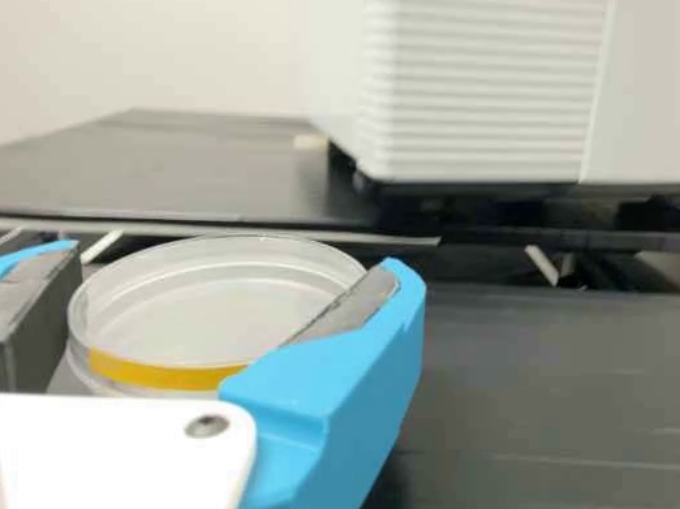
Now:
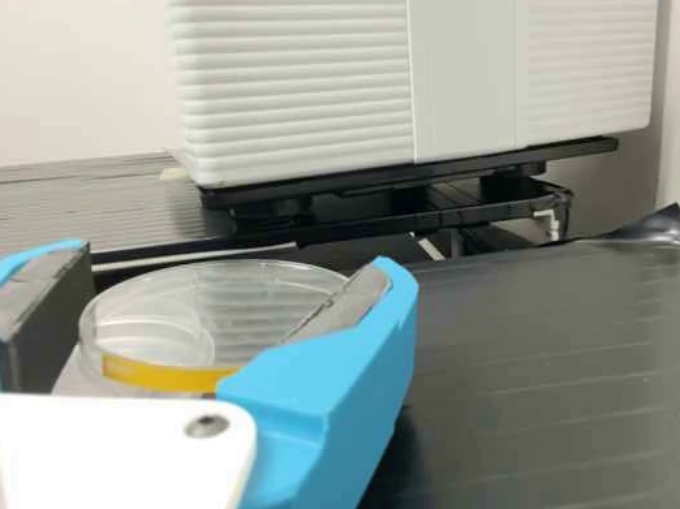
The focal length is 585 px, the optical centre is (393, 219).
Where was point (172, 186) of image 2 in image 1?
[304, 157]
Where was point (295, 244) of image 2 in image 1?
[436, 241]
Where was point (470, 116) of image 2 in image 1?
[647, 142]
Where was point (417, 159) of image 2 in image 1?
[582, 179]
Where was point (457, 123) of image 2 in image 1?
[633, 147]
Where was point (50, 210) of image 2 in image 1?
[200, 166]
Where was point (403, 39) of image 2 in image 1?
[594, 55]
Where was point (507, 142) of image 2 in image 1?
[679, 174]
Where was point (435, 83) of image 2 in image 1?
[619, 105]
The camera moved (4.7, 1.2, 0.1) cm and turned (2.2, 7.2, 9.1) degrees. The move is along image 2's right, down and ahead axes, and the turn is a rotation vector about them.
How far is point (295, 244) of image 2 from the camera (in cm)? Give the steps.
Same point in image 1: (436, 241)
Lens distortion: small
Corrected for the turn = (436, 241) rotated by (-2.2, -7.2, -9.1) degrees = (367, 262)
Shift in x = 367 − 295 = 72 px
Pixels from centre = 367 − 393 = -26 px
Depth = (focal length × move right − pixels from centre × move ahead) ÷ shift = (585 × 4.7 − (-26) × 0.1) ÷ 72 = (2749.5 − (-2.6)) ÷ 72 = 2752.1 ÷ 72 = 38.2 cm
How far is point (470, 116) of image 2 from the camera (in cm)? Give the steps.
Same point in image 1: (647, 142)
Lens distortion: small
Corrected for the turn = (647, 142) rotated by (-2.2, -7.2, -9.1) degrees = (550, 136)
Shift in x = 550 − 470 = 80 px
Pixels from centre = 550 − 393 = 157 px
Depth = (focal length × move right − pixels from centre × move ahead) ÷ shift = (585 × 4.7 − 157 × 0.1) ÷ 80 = (2749.5 − 15.7) ÷ 80 = 2733.8 ÷ 80 = 34.2 cm
